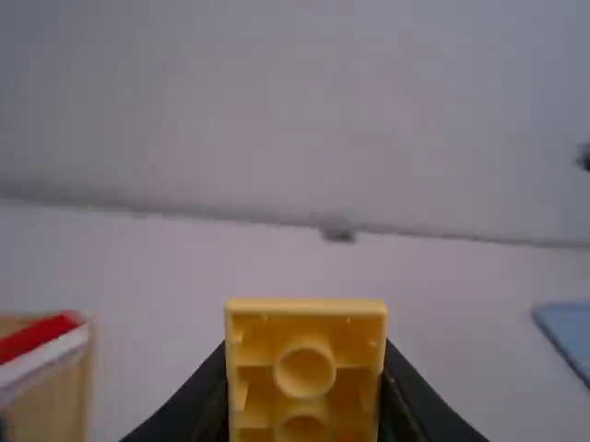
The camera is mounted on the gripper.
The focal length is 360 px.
1. What's the camera depth reading for the surface at (523, 284)? Round it.
72 centimeters.
2. Is the single yellow plastic toy block at pixel (306, 336) less than 10 centimeters away from where the picture was taken?
Yep.
3. So how far is the surface at (507, 32) from the single yellow plastic toy block at pixel (306, 336)? Round it.
54 centimeters.
4. Which one is more in the foreground, the surface at (376, 273) or the surface at (409, 227)?
The surface at (376, 273).
5. Please tell me the depth of the surface at (203, 304) as seen from the camera. Round it.
42 centimeters.
